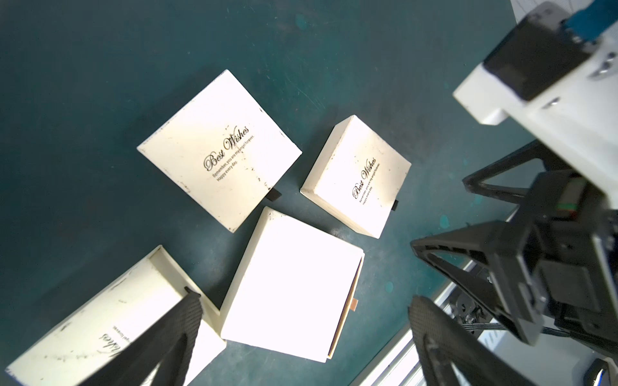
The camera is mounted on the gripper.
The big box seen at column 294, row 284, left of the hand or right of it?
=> Left.
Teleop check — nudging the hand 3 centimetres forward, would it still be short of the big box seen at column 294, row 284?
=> Yes.
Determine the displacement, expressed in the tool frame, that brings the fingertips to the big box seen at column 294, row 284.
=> 1.0 centimetres to the left, 4.7 centimetres down and 5.3 centimetres forward.
